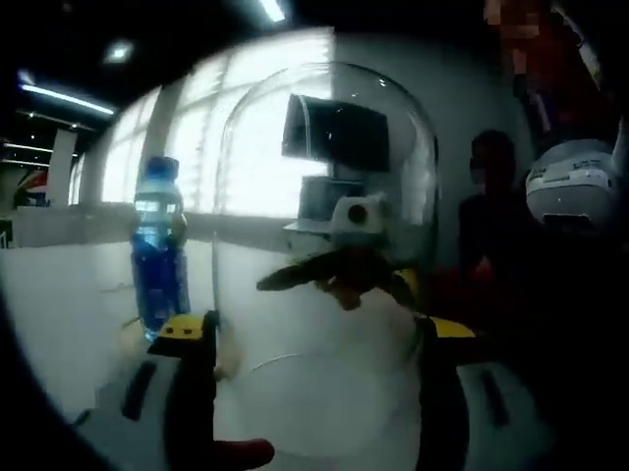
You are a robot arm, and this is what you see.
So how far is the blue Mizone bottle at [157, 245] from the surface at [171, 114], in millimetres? 2779 millimeters
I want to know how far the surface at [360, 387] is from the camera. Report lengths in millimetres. 177 millimeters
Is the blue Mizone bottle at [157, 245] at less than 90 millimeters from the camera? No
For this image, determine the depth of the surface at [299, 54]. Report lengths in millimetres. 1419 millimeters
